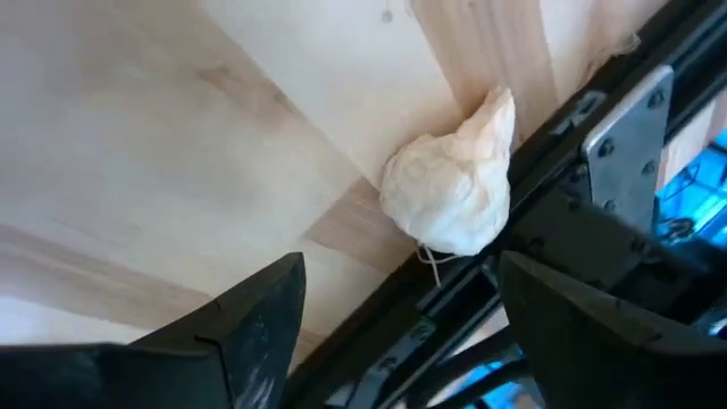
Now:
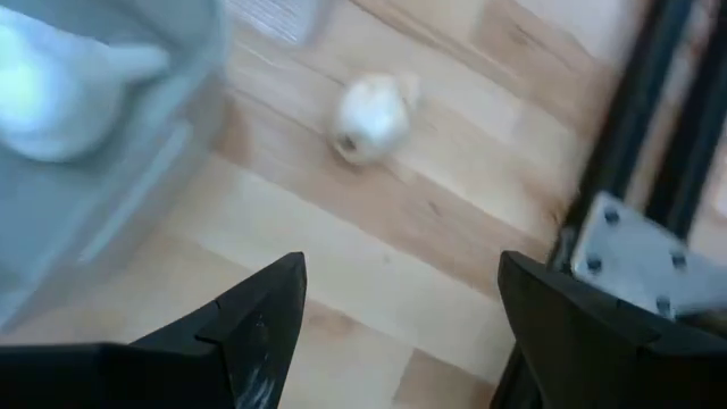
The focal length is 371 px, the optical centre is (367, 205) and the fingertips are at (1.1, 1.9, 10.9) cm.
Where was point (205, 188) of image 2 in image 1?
out of view
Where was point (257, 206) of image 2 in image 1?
out of view
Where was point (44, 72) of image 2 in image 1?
out of view
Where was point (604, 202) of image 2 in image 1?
[659, 80]
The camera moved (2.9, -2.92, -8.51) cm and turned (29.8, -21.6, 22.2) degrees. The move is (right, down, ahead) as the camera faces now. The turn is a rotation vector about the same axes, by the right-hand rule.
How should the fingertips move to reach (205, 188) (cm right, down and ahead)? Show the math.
Same point in image 1: out of view, so can't triangulate
Depth by eye ~ 17.7 cm
Right of the camera = (x - centre x) * depth / focal length = (205 - 367) * 17.7 / 371 = -7.7 cm
Down from the camera = (y - centre y) * depth / focal length = (188 - 205) * 17.7 / 371 = -0.8 cm
Offset = (right, down, depth) - fingertips = (-7.7, -0.8, 17.7) - (1.1, 1.9, 10.9) = (-8.8, -2.7, 6.8) cm
Between the fingers? no
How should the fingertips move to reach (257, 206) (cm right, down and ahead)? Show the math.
Same point in image 1: out of view, so can't triangulate
Depth by eye ~ 18.3 cm
Right of the camera = (x - centre x) * depth / focal length = (257 - 367) * 18.3 / 371 = -5.4 cm
Down from the camera = (y - centre y) * depth / focal length = (206 - 205) * 18.3 / 371 = 0.0 cm
Offset = (right, down, depth) - fingertips = (-5.4, 0.0, 18.3) - (1.1, 1.9, 10.9) = (-6.5, -1.9, 7.4) cm
Between the fingers? no
